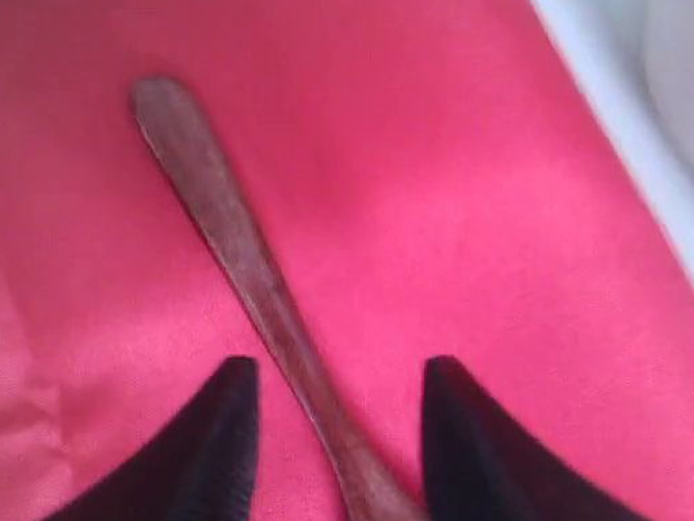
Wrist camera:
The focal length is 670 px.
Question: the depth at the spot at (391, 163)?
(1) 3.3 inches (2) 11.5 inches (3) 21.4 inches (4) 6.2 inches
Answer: (4) 6.2 inches

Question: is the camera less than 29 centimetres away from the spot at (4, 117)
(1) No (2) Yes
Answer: (2) Yes

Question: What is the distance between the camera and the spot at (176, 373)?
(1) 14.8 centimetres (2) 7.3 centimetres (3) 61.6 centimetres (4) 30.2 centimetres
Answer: (1) 14.8 centimetres

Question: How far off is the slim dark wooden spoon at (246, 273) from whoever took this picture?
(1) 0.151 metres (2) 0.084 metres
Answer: (1) 0.151 metres

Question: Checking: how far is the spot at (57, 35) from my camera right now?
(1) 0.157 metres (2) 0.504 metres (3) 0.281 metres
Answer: (1) 0.157 metres

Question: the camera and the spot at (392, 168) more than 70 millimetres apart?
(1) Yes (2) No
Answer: (1) Yes

